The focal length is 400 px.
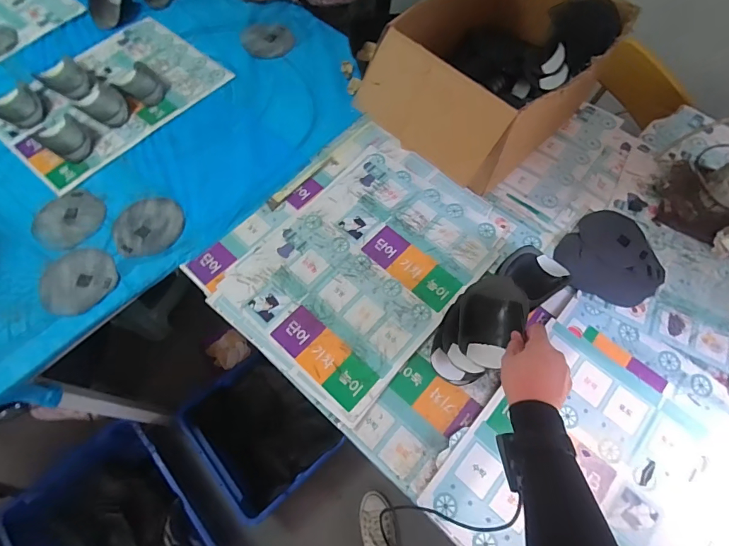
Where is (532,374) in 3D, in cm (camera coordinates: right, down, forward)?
(22.3, 13.4, 52.3)

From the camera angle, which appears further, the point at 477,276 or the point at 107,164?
the point at 107,164

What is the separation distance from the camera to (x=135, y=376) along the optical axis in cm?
141.6

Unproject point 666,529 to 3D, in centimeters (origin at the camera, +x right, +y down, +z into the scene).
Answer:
(50.2, 42.7, 65.4)

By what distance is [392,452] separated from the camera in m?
0.702

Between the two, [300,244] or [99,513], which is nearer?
[300,244]

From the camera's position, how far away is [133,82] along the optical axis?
3.685 ft

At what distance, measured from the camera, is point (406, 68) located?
805 millimetres

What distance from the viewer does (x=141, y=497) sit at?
4.099 feet

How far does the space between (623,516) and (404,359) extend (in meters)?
0.445

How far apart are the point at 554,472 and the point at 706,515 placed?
471 mm

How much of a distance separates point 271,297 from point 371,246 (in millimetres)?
240

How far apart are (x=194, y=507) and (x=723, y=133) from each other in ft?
6.037

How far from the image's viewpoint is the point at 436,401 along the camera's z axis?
0.736 metres

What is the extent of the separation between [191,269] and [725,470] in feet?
3.543

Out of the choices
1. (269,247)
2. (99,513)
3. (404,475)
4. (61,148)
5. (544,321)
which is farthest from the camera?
(99,513)

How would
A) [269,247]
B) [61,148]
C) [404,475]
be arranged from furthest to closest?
[61,148] > [269,247] > [404,475]

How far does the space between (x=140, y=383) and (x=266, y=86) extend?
42.93 inches

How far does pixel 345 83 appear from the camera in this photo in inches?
44.40

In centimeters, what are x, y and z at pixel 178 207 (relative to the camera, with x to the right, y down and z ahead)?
(-43.7, -15.5, 94.4)

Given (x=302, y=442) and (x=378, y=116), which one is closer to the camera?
(x=378, y=116)

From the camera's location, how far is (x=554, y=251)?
87.5cm

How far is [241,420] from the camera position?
4.395 feet
